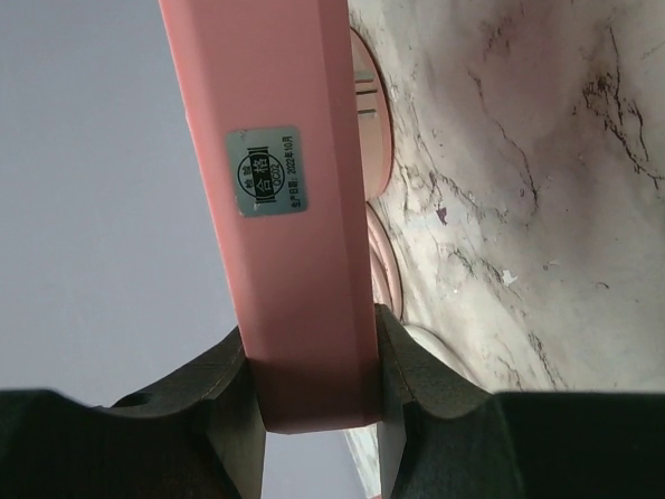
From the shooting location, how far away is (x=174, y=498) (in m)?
0.063

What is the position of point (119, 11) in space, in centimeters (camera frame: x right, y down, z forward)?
(-32.0, -35.6, 66.6)

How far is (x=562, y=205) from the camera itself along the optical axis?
134 mm

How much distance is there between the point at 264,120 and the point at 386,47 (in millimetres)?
147

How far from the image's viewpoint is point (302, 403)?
4.10 inches

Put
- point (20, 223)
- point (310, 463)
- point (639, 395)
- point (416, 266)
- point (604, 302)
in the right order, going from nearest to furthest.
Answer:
point (639, 395) < point (604, 302) < point (416, 266) < point (20, 223) < point (310, 463)

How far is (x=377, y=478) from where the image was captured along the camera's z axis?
55.0 cm

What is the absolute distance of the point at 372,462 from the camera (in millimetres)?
549

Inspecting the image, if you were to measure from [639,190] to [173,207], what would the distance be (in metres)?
0.637

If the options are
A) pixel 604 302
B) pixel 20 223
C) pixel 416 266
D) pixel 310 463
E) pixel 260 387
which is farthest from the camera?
pixel 310 463

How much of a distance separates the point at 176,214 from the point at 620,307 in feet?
2.055

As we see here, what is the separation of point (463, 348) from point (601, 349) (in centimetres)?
9.2

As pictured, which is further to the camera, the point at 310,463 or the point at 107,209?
the point at 310,463

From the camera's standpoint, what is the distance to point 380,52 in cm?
21.0

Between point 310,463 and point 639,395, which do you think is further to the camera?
point 310,463

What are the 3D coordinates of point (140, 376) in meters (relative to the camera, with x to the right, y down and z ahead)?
(-0.274, 0.181, 0.625)

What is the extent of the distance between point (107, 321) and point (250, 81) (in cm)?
63.7

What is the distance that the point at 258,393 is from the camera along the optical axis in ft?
0.347

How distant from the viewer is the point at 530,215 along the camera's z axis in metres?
0.149

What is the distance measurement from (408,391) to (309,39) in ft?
0.207

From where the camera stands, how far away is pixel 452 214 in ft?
0.640

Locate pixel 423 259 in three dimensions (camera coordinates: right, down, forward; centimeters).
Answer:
(4.9, 0.5, 23.5)

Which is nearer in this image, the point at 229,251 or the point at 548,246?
the point at 229,251
